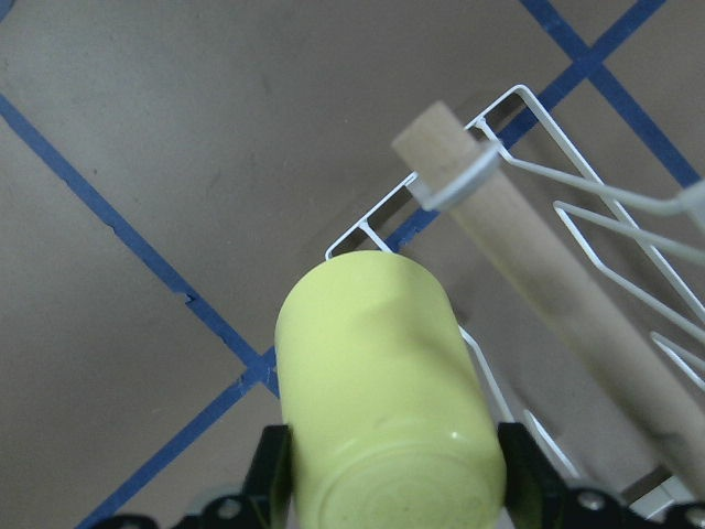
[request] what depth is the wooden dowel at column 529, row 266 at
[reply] 4.1 in
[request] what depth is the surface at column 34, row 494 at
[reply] 12.6 in
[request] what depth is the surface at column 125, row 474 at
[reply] 12.3 in
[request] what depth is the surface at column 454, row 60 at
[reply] 10.2 in
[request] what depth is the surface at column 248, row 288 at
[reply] 11.3 in
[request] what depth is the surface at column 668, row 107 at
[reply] 10.1 in
